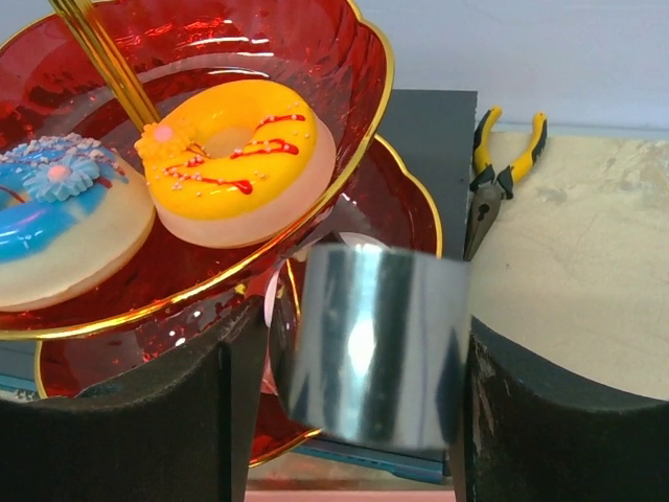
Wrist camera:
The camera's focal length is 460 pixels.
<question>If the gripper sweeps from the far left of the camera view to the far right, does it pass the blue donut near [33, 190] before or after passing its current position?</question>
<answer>before</answer>
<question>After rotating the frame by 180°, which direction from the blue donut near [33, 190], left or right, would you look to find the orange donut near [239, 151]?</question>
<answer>left</answer>
